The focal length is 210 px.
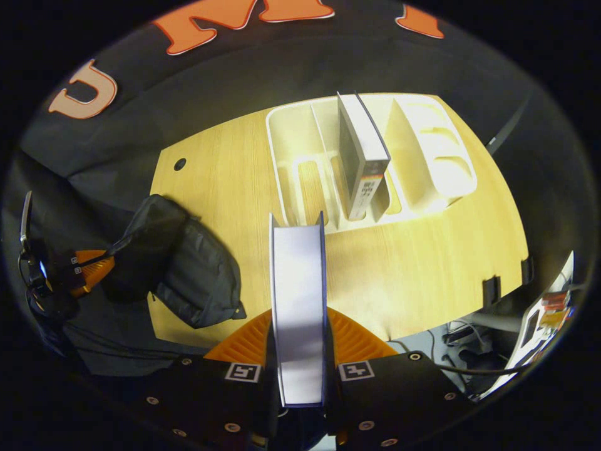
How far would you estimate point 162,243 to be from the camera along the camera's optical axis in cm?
39.8

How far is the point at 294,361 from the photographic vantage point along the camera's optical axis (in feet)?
0.359

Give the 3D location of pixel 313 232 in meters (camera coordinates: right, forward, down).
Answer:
(0.009, 0.137, 0.006)

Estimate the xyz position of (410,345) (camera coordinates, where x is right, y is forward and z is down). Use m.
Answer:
(0.643, 0.835, 0.774)

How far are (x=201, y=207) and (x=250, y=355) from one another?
0.548 metres

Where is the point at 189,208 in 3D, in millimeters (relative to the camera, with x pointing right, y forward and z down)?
(-339, 548, -60)

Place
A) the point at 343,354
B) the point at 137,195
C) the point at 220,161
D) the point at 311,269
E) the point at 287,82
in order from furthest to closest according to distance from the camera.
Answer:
the point at 137,195 > the point at 220,161 > the point at 287,82 > the point at 311,269 > the point at 343,354

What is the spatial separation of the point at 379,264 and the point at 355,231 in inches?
3.95

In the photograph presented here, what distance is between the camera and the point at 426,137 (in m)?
0.299

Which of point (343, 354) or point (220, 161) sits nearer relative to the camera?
point (343, 354)

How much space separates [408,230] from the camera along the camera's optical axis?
1.352 feet

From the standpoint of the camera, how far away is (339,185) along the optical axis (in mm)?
469

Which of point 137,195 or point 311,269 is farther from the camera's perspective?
point 137,195

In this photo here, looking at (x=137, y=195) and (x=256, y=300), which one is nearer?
(x=256, y=300)

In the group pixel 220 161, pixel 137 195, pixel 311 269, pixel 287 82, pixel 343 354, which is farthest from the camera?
pixel 137 195

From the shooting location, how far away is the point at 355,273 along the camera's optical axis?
0.416m

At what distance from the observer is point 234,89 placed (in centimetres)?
42.6

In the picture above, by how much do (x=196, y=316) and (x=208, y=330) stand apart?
2.65 inches

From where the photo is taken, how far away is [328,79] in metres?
0.430

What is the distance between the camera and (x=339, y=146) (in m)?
0.465

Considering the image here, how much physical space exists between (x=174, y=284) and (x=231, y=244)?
22.4 centimetres

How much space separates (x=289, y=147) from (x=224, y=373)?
18.90 inches

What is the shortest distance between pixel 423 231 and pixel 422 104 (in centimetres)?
32.3
